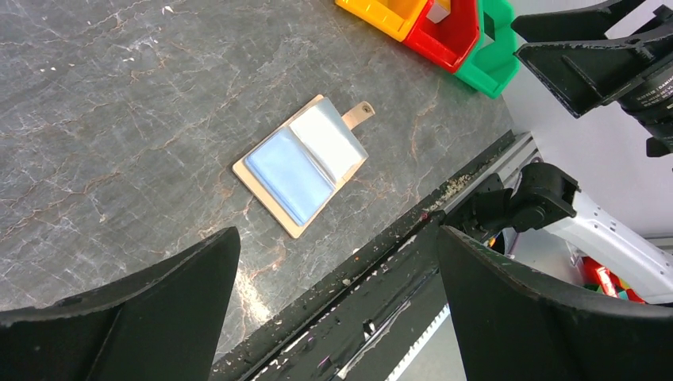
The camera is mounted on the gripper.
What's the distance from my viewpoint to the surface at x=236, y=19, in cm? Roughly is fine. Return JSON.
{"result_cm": 39}
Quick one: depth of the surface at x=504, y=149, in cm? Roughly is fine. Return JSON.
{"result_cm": 70}
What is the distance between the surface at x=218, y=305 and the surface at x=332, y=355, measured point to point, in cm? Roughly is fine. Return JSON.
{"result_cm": 30}
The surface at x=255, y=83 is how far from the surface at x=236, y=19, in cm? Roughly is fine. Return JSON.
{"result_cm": 8}
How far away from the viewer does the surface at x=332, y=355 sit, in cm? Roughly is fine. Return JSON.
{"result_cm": 38}
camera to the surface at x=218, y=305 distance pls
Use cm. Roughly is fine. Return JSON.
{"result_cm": 12}
